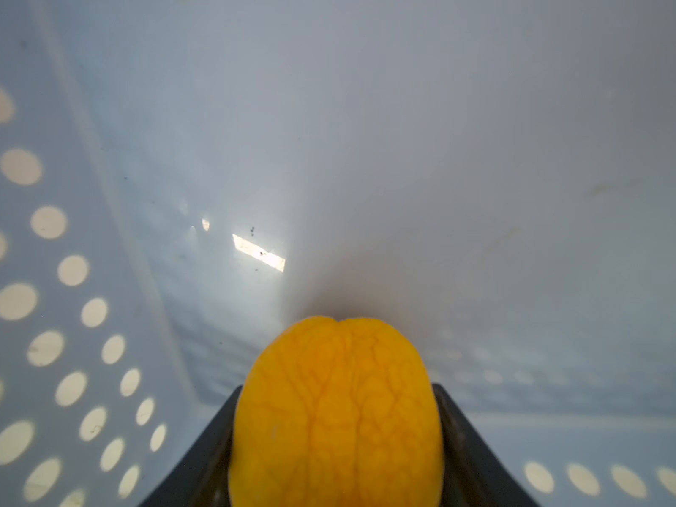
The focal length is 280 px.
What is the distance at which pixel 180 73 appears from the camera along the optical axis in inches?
2.91

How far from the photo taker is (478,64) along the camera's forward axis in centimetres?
6.8

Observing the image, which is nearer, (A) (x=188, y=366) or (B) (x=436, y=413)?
(B) (x=436, y=413)

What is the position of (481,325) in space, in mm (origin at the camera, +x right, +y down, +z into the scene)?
(51, 24, 103)

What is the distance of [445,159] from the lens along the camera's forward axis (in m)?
0.078

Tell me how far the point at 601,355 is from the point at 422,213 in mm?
84

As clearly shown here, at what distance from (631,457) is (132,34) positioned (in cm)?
21.2

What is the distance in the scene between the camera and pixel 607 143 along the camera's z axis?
0.238 ft

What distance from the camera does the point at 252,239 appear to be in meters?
0.095

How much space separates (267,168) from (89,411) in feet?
0.310

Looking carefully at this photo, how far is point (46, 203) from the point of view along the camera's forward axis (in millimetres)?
79

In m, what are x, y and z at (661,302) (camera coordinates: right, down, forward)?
(0.103, 0.015, 0.091)

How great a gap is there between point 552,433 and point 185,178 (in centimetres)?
16.7

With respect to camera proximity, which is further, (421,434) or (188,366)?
(188,366)

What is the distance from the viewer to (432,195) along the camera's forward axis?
0.083 metres

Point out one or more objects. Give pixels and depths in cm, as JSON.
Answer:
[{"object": "yellow peach", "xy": [336, 421], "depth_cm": 6.4}]

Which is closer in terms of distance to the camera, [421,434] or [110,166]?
[421,434]

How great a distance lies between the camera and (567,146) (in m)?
0.074
